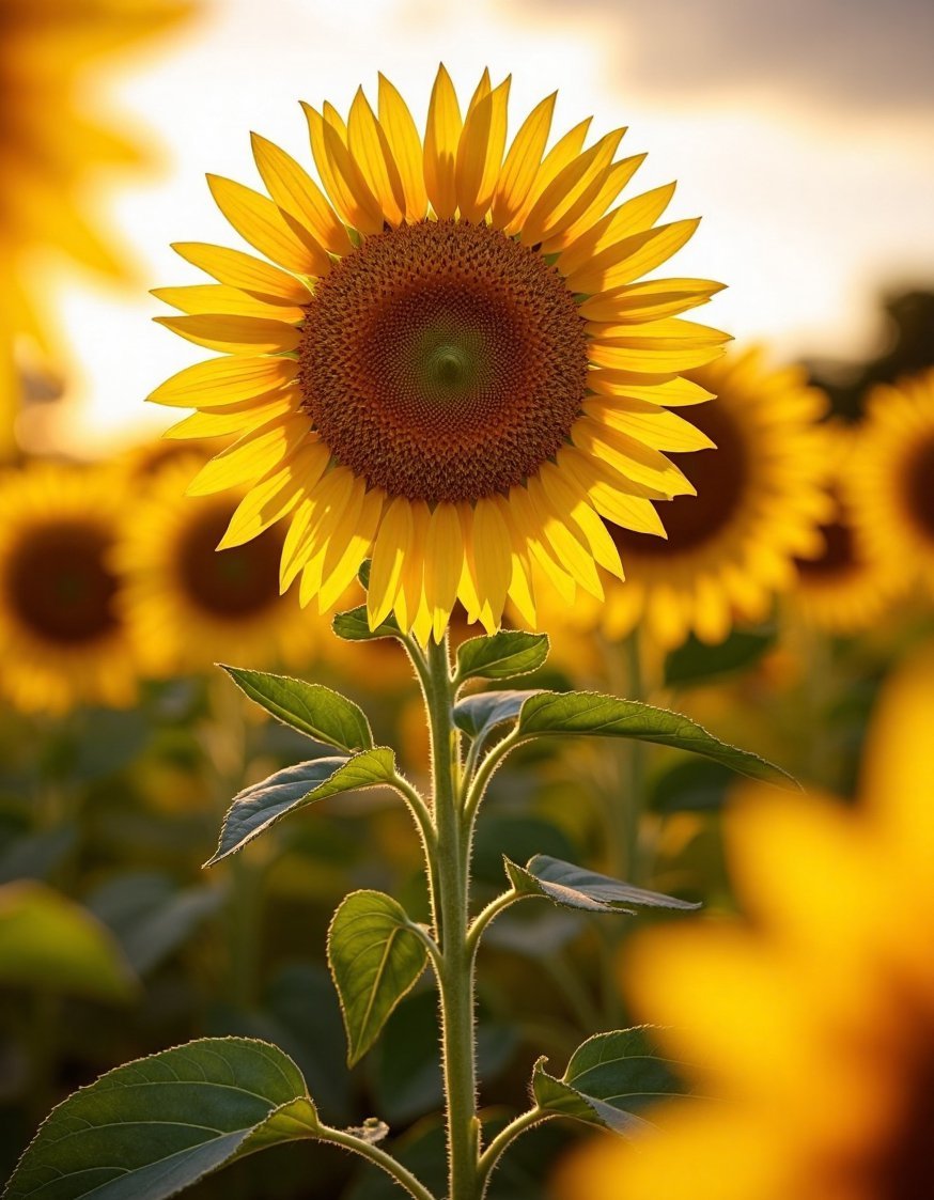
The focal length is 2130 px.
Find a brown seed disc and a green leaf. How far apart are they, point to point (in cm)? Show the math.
Brown seed disc: at (445, 360), depth ≈ 80.0 cm
Green leaf: at (636, 728), depth ≈ 69.4 cm
Gap across the image ≈ 14.6 cm
Depth gap = 80.0 - 69.4 = 10.6 cm
Total distance = √(gap across the image² + depth gap²) = √(14.6² + 10.6²) = 18.0 cm
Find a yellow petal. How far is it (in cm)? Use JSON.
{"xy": [441, 145], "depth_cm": 73.4}
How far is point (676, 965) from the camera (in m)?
0.458
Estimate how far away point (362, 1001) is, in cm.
73.5
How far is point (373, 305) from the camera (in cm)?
77.2
